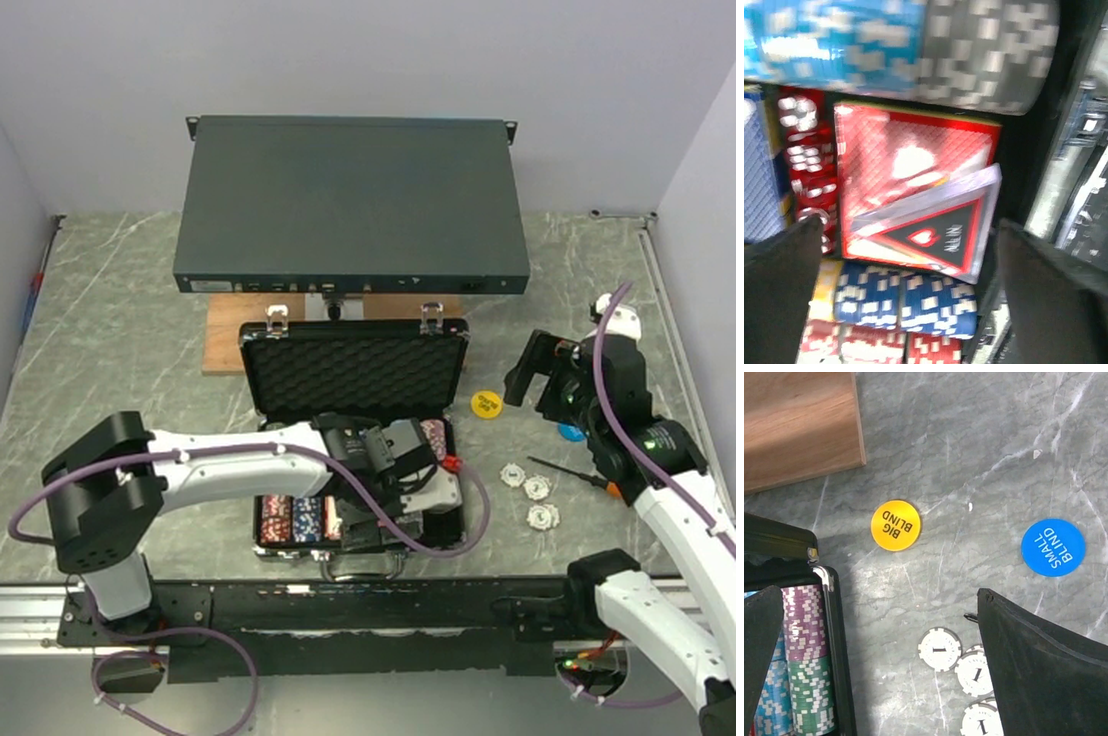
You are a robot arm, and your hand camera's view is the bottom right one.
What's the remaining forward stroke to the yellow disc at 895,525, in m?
0.147
